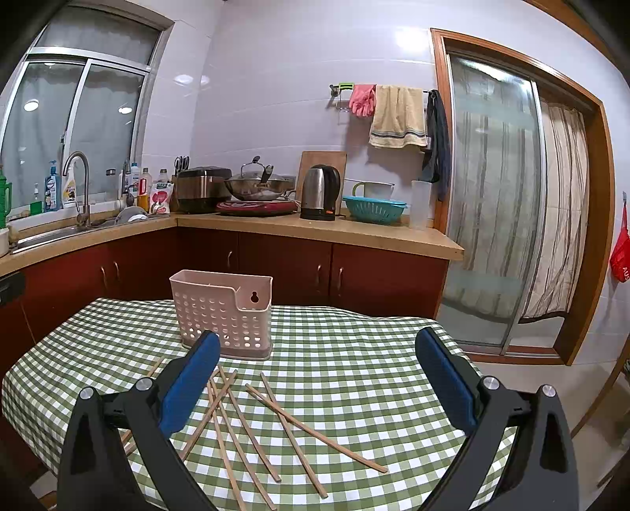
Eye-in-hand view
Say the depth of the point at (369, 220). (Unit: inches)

It's roughly 40.5 inches from the lens.

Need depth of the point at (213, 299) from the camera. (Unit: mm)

I'd estimate 377 millimetres.

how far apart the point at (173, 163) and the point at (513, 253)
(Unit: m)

~2.441 metres

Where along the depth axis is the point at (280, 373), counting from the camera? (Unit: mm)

That's 388 millimetres.

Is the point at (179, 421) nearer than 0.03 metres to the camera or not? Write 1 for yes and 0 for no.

0

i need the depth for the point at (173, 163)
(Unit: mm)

Close to 1401 millimetres.

